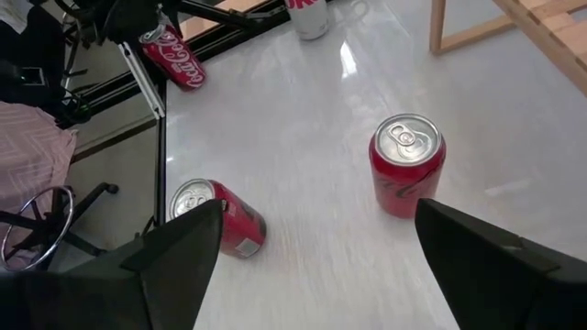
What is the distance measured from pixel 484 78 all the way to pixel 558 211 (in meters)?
0.189

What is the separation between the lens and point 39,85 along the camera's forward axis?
569mm

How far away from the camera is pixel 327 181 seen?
15.98 inches

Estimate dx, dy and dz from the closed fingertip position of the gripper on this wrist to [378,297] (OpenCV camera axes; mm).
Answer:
(81, 123, 211)

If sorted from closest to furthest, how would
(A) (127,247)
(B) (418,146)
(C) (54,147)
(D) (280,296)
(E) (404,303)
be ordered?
(A) (127,247) < (B) (418,146) < (E) (404,303) < (D) (280,296) < (C) (54,147)

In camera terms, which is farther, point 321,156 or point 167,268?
point 321,156

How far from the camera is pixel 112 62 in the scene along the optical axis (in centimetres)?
268.5

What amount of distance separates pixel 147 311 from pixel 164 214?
45.2cm

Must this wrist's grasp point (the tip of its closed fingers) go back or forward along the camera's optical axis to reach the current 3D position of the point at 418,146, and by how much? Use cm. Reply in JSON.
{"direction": "forward", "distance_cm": 13.8}

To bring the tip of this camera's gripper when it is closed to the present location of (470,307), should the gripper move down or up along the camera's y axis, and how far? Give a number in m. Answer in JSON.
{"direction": "down", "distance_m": 0.020}

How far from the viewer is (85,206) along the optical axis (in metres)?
1.787

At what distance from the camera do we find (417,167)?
0.244m

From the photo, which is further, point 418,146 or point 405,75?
point 405,75

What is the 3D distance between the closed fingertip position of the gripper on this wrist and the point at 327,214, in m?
0.280

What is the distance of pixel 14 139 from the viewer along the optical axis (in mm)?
2030

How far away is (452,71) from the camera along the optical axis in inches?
16.50

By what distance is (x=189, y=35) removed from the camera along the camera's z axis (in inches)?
26.27

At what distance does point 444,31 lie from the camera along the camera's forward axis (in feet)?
1.488

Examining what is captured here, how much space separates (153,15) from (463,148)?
1.598ft

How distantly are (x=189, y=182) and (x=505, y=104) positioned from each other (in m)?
0.390

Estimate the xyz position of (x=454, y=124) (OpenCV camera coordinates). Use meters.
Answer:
(0.207, -0.053, 0.381)

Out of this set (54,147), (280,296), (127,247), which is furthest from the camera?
(54,147)

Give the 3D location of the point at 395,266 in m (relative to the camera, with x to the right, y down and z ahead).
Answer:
(0.113, 0.111, 0.329)

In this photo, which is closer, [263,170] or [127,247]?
[127,247]

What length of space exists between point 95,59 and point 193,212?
3.479 metres

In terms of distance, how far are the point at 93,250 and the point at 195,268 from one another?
1.904 meters

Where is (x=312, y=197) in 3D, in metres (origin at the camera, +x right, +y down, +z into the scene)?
(0.026, 0.043, 0.402)
